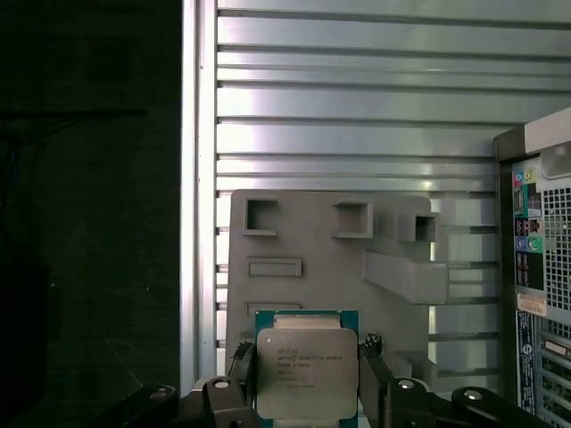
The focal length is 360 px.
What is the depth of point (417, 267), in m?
0.243
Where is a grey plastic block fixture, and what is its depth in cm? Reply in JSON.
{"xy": [419, 281], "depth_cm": 24.1}
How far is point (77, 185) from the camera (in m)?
1.172
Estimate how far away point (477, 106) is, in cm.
40.0
